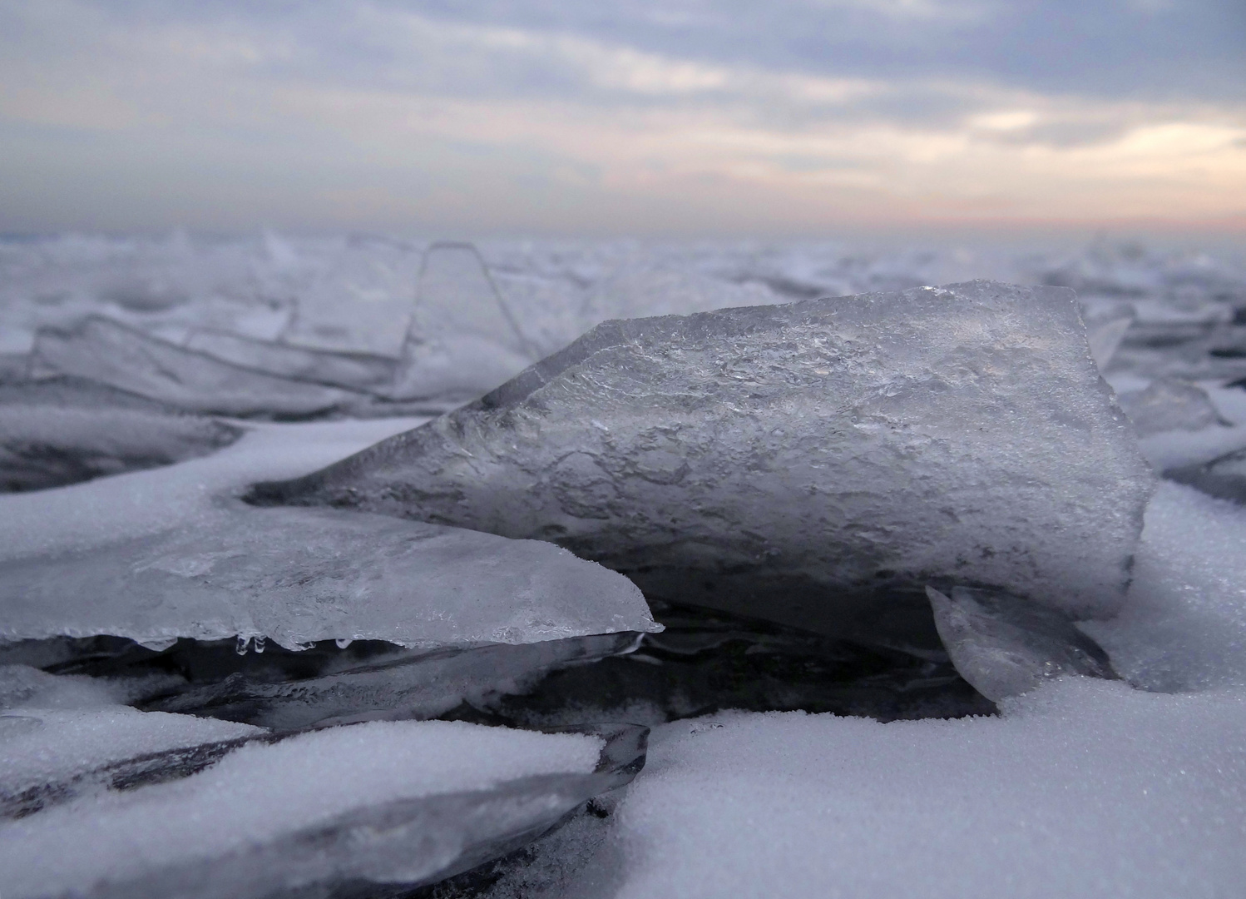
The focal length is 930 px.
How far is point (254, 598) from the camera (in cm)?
44.5
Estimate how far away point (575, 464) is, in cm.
48.9
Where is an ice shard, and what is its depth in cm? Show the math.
Location: (798, 456)
Opposite edges: (250, 494), (1135, 450)
Apparent size = sqrt((1135 - 250)^2 + (494 - 450)^2) = 886 px
True size ≈ 45.0 cm
Depth = focal length * true size / apparent size = 930 * 45.0 / 886 = 47.2 cm
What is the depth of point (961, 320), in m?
0.465
